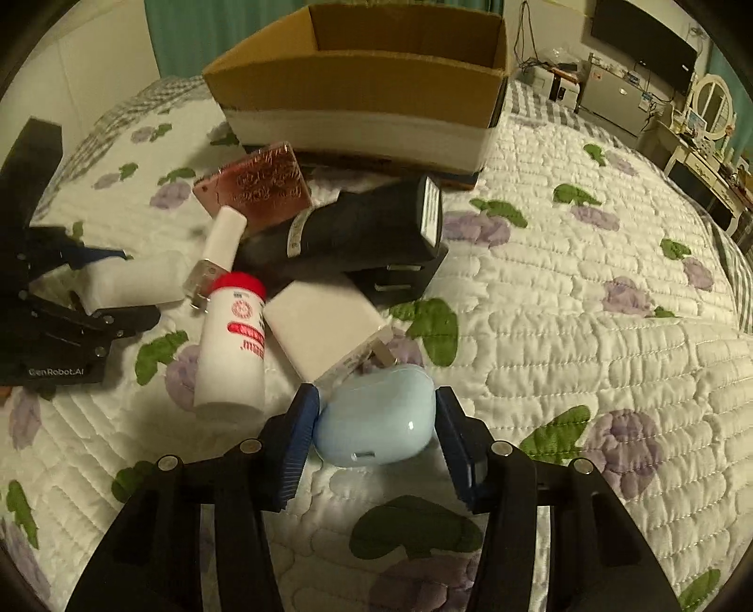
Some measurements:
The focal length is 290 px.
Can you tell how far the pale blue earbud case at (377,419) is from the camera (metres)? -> about 0.093 metres
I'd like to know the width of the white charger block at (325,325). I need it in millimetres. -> about 47 millimetres
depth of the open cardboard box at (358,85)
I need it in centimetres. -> about 13.3 centimetres
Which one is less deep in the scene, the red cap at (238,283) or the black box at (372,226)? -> the black box
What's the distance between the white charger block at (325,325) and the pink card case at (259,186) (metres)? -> about 0.107 metres
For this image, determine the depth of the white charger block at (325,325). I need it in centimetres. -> about 13.5 centimetres
